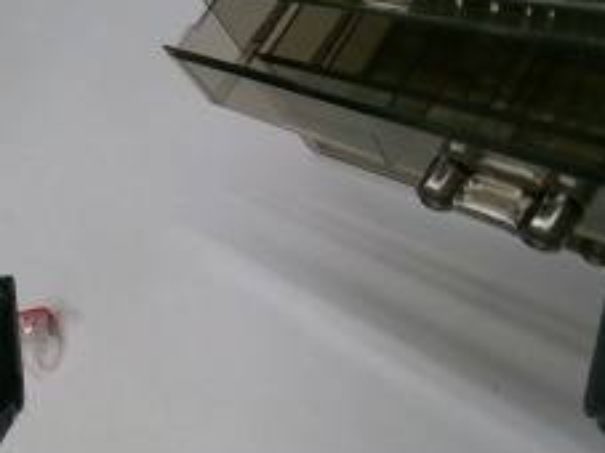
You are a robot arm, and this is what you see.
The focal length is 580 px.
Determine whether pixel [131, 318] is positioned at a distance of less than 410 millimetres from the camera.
Yes
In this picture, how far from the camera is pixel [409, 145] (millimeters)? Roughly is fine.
147
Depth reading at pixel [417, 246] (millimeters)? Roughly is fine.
231
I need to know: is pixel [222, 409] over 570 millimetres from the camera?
No
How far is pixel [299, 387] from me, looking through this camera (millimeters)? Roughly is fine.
226
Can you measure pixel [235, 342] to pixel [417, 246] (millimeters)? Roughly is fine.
85
